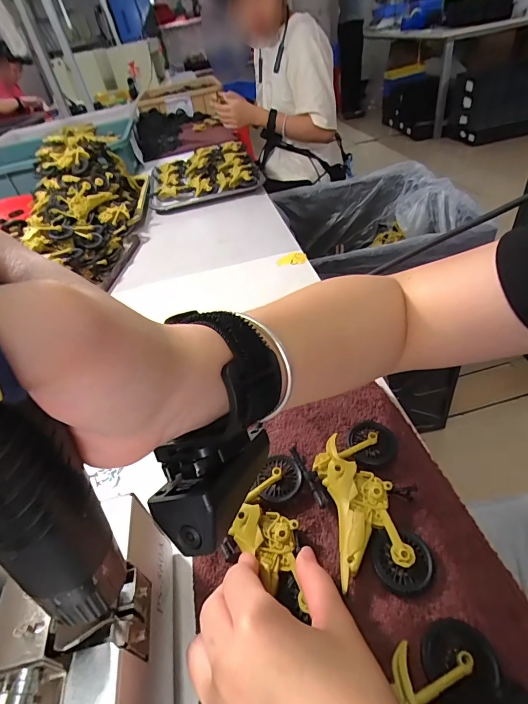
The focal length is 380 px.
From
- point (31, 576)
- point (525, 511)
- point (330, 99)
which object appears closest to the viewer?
point (31, 576)

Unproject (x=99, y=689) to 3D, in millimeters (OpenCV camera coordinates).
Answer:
(-71, 145, 163)

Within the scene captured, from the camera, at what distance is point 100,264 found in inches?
24.54

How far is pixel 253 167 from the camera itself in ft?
2.683

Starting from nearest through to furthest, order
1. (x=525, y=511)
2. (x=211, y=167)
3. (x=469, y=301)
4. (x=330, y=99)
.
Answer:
1. (x=469, y=301)
2. (x=525, y=511)
3. (x=211, y=167)
4. (x=330, y=99)

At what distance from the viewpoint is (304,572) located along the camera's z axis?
0.226 m

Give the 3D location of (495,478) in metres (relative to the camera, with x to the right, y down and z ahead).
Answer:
(0.689, 0.375, 1.126)

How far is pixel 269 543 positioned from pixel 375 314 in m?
0.170

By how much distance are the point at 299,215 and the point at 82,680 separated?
109.1cm

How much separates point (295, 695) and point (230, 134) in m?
1.335

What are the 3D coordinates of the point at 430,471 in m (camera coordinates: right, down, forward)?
(0.129, 0.092, 0.292)

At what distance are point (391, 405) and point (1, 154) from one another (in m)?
1.381

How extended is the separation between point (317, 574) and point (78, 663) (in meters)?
0.125

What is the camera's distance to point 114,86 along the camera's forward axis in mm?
2203

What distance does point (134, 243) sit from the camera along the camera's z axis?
0.698 metres

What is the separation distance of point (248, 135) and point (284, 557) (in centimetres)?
124.1

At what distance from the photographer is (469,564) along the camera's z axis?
24.1 centimetres

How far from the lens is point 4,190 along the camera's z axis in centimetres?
98.2

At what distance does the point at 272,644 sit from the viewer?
164 mm

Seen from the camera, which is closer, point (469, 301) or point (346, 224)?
point (469, 301)

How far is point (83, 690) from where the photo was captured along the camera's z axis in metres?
0.163

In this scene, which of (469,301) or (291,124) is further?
(291,124)

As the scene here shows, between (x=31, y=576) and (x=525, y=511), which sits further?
(x=525, y=511)
